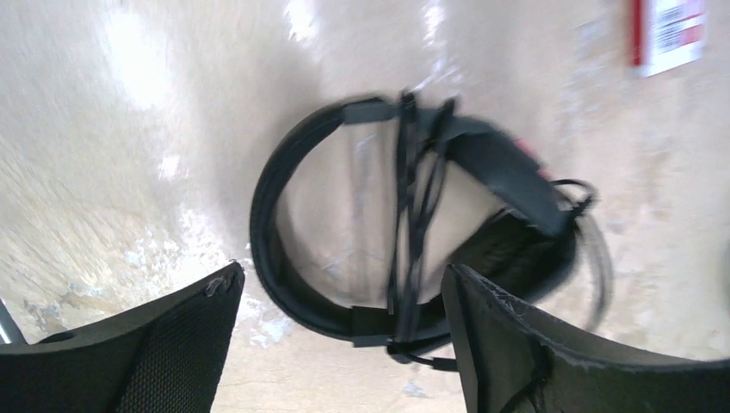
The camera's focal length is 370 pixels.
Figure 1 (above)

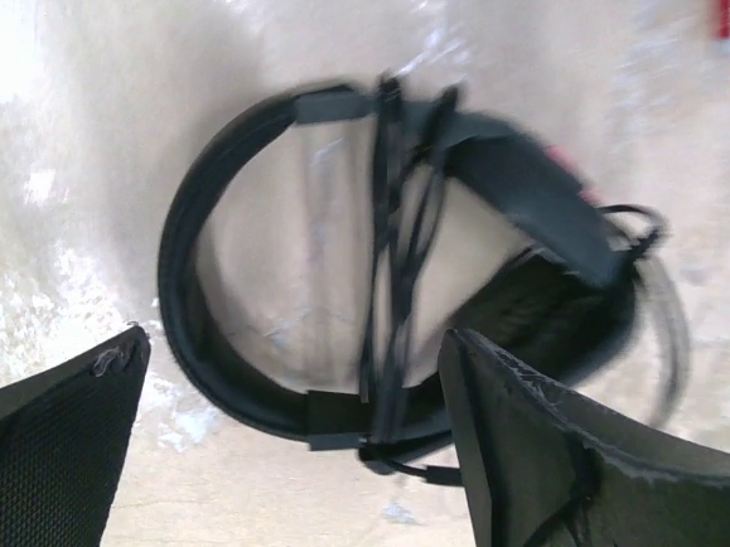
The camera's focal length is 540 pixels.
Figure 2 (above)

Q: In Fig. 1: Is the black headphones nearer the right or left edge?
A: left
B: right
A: B
